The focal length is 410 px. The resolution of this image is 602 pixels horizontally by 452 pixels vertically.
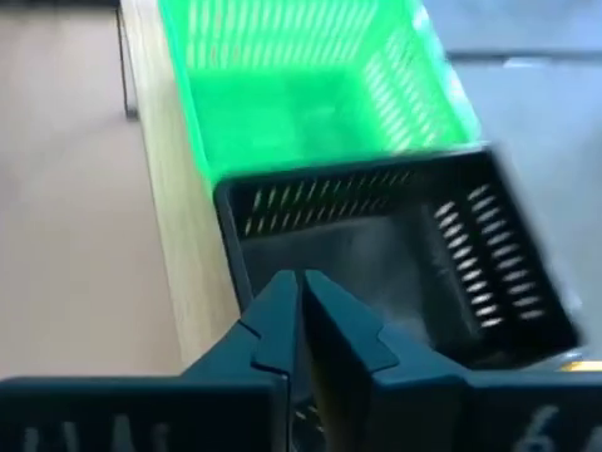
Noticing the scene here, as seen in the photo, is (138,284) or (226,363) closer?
(226,363)

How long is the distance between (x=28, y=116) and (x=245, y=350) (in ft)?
1.323

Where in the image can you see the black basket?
(396, 271)

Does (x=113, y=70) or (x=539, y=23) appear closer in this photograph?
(x=113, y=70)

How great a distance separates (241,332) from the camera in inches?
2.79

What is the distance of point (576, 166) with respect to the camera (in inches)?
58.06

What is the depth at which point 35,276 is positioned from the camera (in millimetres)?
316

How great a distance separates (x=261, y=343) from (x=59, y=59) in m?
0.442

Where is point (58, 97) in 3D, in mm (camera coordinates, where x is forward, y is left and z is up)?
(376, 235, 124)

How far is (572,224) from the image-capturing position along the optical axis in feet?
4.510

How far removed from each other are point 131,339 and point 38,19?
341 millimetres

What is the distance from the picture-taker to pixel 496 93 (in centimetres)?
147.7

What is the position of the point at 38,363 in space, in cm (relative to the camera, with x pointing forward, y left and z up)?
(29.6, 20.1, -10.5)

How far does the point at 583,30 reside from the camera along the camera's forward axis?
1.749m

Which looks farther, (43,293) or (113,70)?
(113,70)

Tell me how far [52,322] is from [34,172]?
0.135 m

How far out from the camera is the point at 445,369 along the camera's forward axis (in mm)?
61

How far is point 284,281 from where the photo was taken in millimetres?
97
